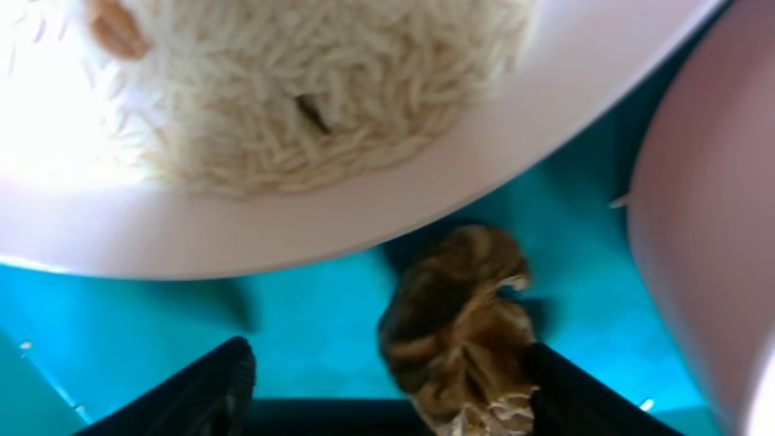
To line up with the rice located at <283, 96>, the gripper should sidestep left.
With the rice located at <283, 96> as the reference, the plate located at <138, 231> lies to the left in the picture.
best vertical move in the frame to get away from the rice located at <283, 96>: down
